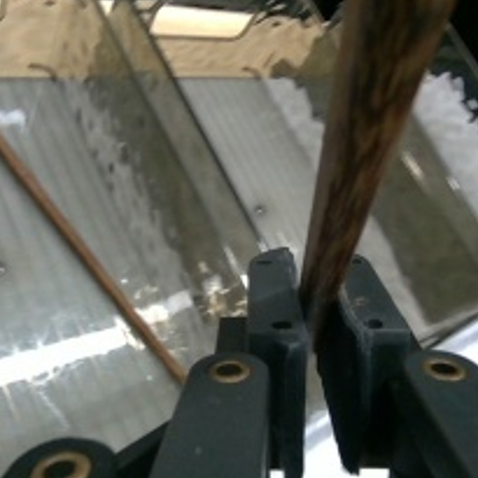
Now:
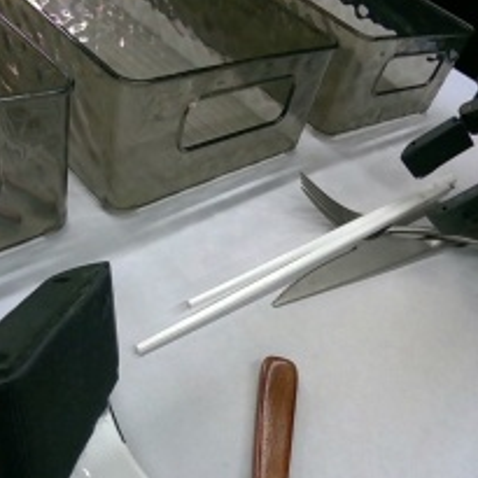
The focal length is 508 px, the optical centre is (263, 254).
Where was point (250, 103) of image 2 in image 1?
hidden
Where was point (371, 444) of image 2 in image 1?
out of view
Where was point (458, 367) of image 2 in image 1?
out of view
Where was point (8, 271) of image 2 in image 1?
out of view
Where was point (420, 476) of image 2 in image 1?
out of view
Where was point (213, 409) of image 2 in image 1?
out of view
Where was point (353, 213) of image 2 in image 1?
hidden
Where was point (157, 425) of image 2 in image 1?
out of view
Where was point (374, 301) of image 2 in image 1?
out of view
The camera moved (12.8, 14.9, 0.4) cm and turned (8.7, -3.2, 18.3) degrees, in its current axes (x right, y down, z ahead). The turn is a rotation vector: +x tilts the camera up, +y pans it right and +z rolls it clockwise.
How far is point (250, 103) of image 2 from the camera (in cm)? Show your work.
In image 1: hidden, so can't triangulate
Depth ≈ 28.1 cm
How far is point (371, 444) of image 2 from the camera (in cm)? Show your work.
In image 1: out of view, so can't triangulate
Depth ≈ 20.8 cm
